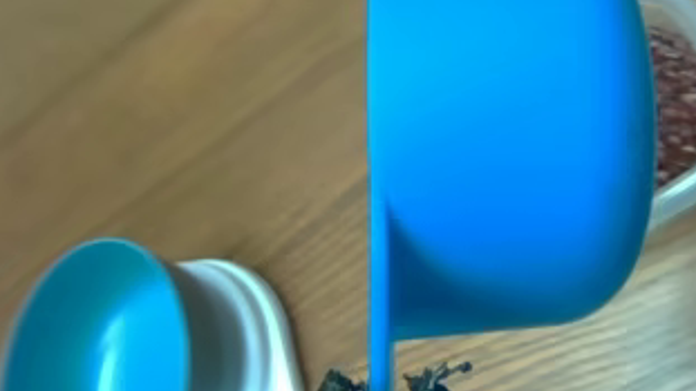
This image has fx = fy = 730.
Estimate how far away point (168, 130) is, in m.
0.60
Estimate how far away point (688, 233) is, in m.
0.37
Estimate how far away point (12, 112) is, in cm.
70.9
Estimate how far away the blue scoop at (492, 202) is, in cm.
9.9
